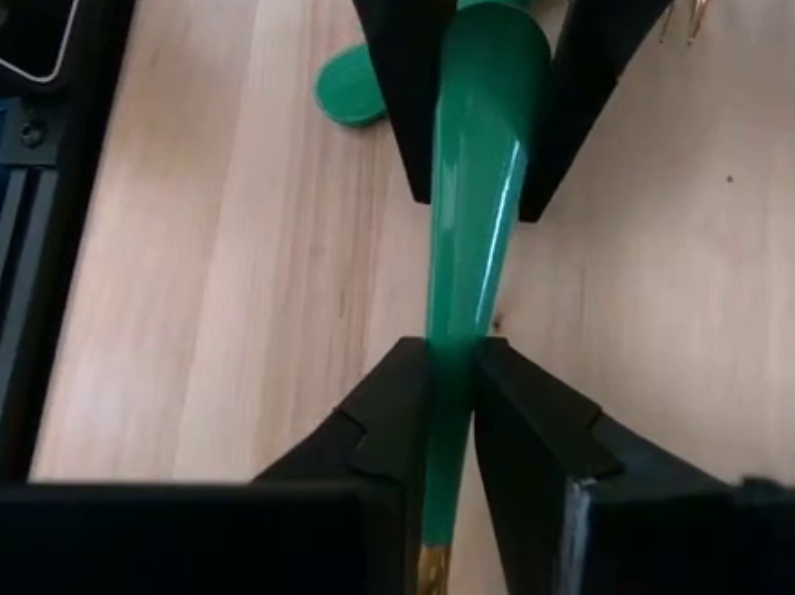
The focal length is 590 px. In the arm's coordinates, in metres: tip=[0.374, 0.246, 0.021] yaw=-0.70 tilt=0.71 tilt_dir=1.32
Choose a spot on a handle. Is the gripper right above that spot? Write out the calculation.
Handle: at (450, 306)
Spot straight below the gripper: (476, 376)
Gap right in the image ≈ 0.003 m
Gap up in the image ≈ 0.009 m
Image right, in the arm's axes = (cos(yaw), sin(yaw)) = (cos(-0.70), sin(-0.70)) = (0.765, -0.644)
Image up, in the arm's axes = (-sin(yaw), cos(yaw)) = (0.644, 0.765)
Move = gap right × image right + gap up × image up = 0.003 × (0.765, -0.644) + 0.009 × (0.644, 0.765) = (0.008, 0.005) m
Target = tip + move = (0.374, 0.246) + (0.008, 0.005) = (0.382, 0.251) m
Distance to move = √(0.008² + 0.005²) = 0.009 m
Lined up (within 0.02 m)? 0.009 < 0.02, so yes
